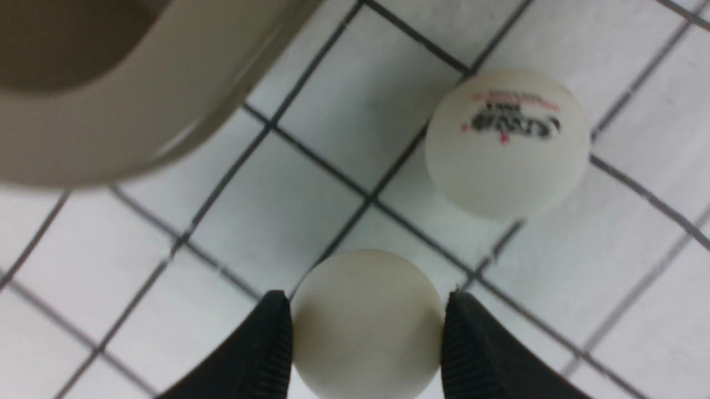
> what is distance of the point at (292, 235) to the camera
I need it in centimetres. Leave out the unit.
15.8
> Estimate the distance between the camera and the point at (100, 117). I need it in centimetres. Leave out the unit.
6.9
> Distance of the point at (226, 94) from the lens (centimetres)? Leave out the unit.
6.8
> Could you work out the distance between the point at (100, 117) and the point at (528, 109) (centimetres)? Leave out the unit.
8.6
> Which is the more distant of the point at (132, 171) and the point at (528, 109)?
point at (528, 109)
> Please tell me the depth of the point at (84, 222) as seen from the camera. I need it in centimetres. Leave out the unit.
16.6
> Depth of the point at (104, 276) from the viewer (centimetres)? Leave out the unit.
16.6
